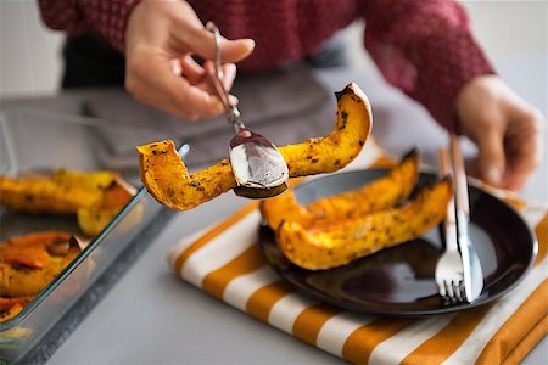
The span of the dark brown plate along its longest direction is twenty-four centimetres.
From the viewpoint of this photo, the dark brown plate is one hundred fourteen centimetres away.
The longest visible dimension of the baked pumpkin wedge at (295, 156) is eighteen centimetres.
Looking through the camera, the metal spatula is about ninety-seven centimetres away.
